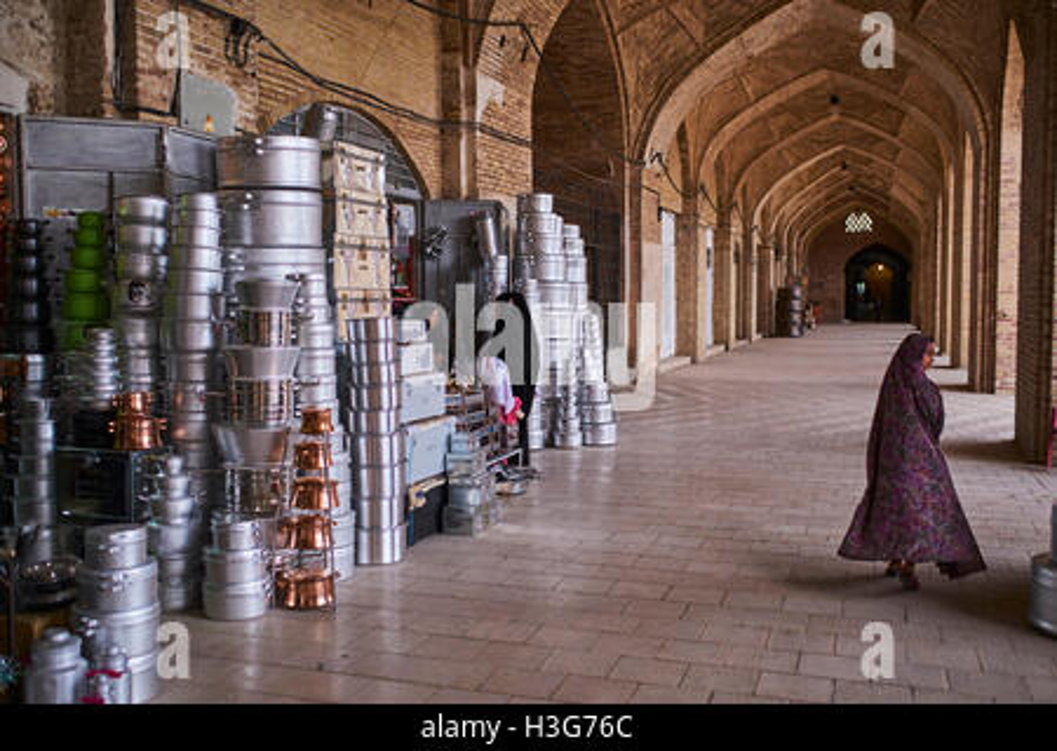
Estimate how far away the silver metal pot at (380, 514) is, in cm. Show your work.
Opposite edges: (356, 515), (404, 510)
Actual size ~ 27.0 cm
Size in pixels = sqrt((404 - 356)**2 + (515 - 510)**2) = 48 px
Focal length ~ 990 px
Distance = focal length * actual size / size in pixels = 990 * 27.0 / 48 = 556.9 cm
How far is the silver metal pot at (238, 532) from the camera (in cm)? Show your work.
Opposite edges: (210, 532), (266, 532)
Actual size ~ 26.0 cm
Size in pixels = 266 - 210 = 56 px
Distance = focal length * actual size / size in pixels = 990 * 26.0 / 56 = 459.6 cm
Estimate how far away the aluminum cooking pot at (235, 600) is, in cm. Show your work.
Opposite edges: (202, 603), (268, 599)
Actual size ~ 30.8 cm
Size in pixels = sqrt((268 - 202)**2 + (603 - 599)**2) = 66 px
Distance = focal length * actual size / size in pixels = 990 * 30.8 / 66 = 462.0 cm
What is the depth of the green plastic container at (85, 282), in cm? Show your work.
Opposite edges: (65, 280), (102, 280)
Actual size ~ 19.9 cm
Size in pixels = 102 - 65 = 37 px
Distance = focal length * actual size / size in pixels = 990 * 19.9 / 37 = 532.5 cm
